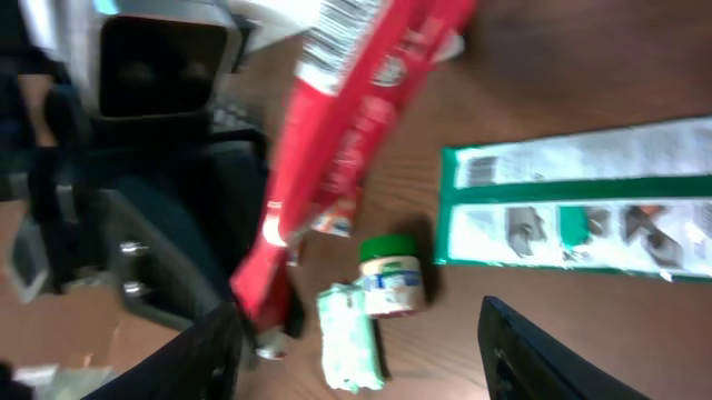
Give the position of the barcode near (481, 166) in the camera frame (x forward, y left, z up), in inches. (15.7, -5.6, 1.4)
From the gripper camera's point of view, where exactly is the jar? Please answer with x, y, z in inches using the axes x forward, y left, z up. (15.0, -1.6, -3.4)
